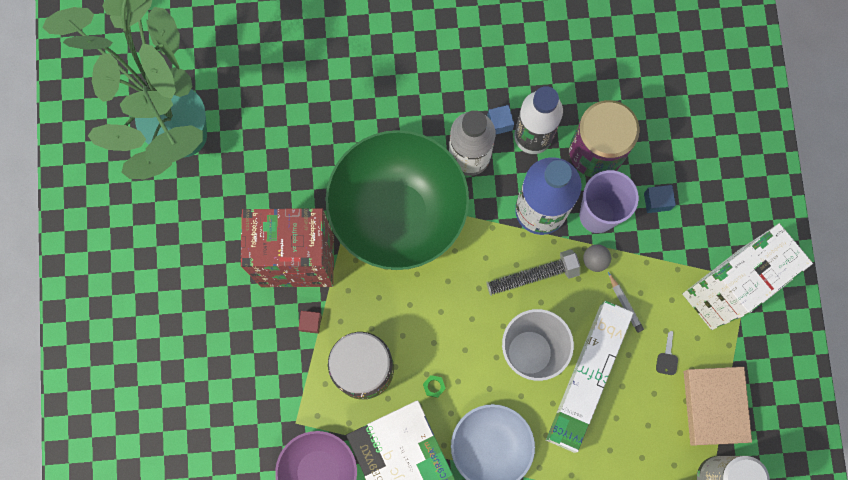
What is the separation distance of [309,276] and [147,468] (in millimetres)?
323

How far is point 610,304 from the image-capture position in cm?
139.2

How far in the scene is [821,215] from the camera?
232.5 cm

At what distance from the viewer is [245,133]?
148.2cm

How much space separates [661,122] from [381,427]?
1.810 ft

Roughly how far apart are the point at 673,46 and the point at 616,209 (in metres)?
0.249

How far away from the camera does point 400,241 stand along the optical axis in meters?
1.447

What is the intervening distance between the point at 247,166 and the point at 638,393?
23.24 inches

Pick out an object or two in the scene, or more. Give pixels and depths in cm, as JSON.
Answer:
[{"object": "jar", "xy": [361, 365], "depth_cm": 132.3}, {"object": "key", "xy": [667, 359], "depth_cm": 142.0}]

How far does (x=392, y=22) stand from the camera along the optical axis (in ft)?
4.960

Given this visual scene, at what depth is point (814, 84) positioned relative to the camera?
2.380 m

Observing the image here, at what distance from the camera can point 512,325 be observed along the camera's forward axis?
1.337 meters

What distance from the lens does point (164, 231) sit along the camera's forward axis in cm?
145.6

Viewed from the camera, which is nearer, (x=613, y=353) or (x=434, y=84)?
(x=613, y=353)

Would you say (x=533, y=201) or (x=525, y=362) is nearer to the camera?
(x=533, y=201)

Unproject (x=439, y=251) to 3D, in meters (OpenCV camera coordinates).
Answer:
(0.020, 0.015, 1.401)

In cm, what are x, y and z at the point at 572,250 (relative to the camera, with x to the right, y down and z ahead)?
(19.2, 1.4, 143.2)
